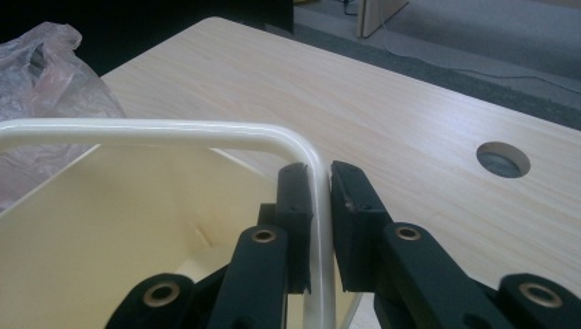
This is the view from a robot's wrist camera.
* **sensor-to-spot at pixel (x=473, y=255) distance:** 250 mm
* **viewer distance to the spot at pixel (x=361, y=233):** 74 mm
* **the spot at pixel (x=361, y=233) to the spot at pixel (x=155, y=181) dist:** 172 mm
